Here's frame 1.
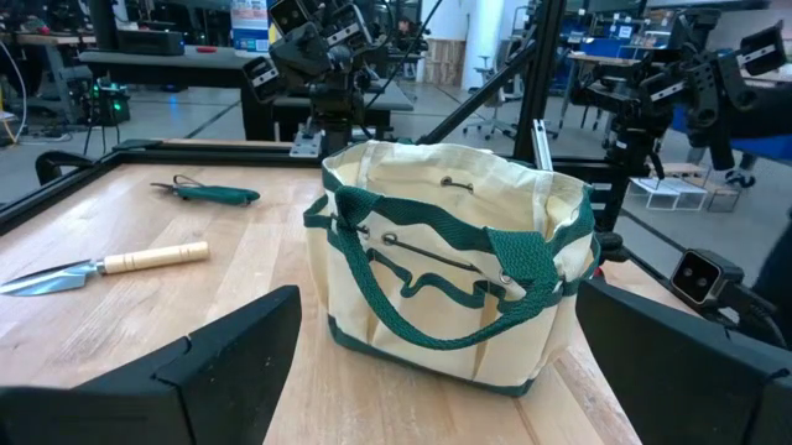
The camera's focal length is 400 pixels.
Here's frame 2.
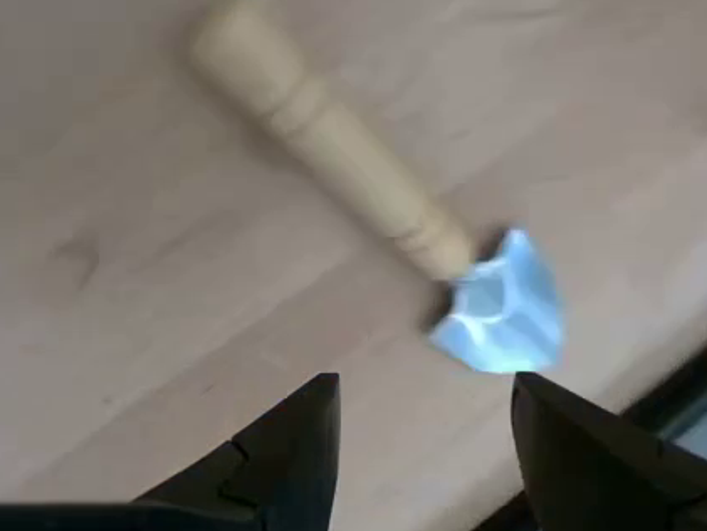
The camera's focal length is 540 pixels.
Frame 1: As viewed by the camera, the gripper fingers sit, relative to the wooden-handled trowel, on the right.
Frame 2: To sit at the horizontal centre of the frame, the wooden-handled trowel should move left.
